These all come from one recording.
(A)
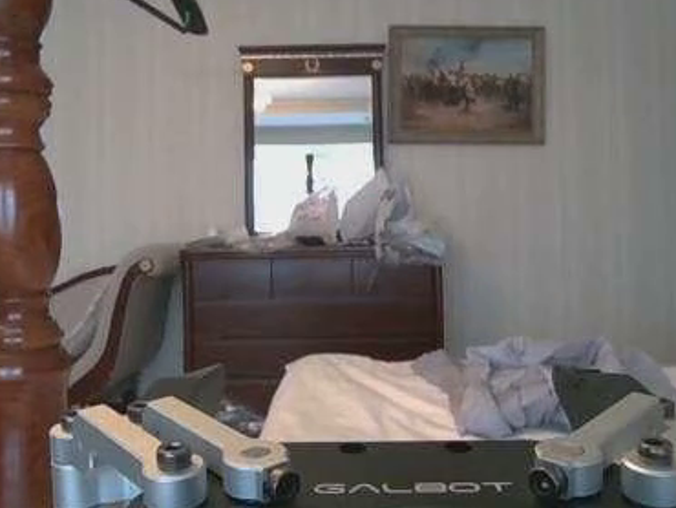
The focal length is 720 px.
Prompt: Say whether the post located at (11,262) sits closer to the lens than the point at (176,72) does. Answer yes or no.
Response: yes

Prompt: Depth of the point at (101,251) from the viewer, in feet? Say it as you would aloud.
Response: twelve feet

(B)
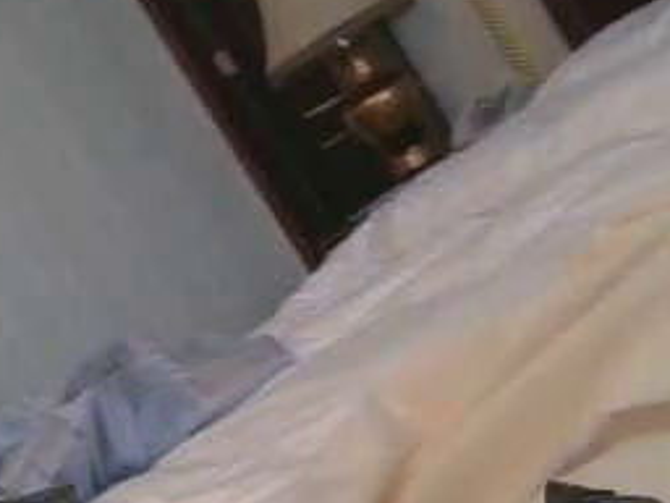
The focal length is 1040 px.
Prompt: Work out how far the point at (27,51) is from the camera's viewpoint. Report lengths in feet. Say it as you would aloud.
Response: twelve feet

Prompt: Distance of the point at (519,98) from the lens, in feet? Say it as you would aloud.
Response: eight feet

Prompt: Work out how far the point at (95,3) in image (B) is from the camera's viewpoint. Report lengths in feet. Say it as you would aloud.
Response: thirteen feet

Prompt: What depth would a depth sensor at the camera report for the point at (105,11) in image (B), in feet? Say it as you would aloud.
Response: thirteen feet

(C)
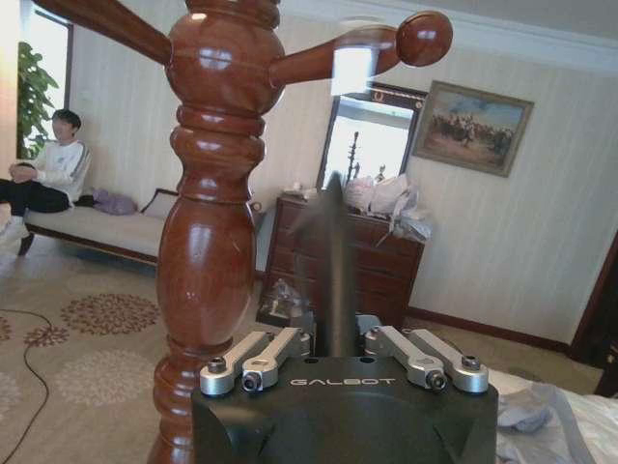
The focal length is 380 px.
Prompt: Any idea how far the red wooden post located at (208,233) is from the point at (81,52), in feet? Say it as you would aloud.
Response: thirteen feet

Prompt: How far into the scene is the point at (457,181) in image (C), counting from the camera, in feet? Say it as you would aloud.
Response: ten feet

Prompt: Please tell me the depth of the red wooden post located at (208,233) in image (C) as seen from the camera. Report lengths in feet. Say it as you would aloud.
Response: one foot

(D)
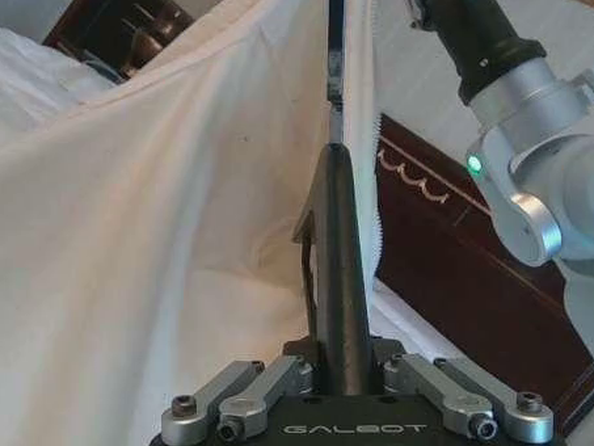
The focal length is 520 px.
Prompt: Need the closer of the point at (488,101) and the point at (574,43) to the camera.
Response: the point at (488,101)

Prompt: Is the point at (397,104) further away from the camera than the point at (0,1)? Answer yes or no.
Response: no

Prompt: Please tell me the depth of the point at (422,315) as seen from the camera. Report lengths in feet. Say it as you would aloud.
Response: six feet

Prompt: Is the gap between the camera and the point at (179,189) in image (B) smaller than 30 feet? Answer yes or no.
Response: yes

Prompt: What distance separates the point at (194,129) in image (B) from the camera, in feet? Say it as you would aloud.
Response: thirteen feet

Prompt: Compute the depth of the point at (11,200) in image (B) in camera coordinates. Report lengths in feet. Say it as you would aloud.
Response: twelve feet

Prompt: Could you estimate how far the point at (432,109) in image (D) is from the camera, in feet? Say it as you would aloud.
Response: seven feet

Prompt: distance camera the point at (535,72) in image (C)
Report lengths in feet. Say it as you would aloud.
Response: ten feet

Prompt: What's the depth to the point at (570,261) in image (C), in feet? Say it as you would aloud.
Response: eleven feet

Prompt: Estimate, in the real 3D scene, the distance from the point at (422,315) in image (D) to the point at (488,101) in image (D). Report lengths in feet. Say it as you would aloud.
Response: five feet

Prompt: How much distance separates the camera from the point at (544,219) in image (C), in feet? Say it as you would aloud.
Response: ten feet

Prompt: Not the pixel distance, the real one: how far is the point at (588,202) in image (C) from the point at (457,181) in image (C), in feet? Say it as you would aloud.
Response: four feet

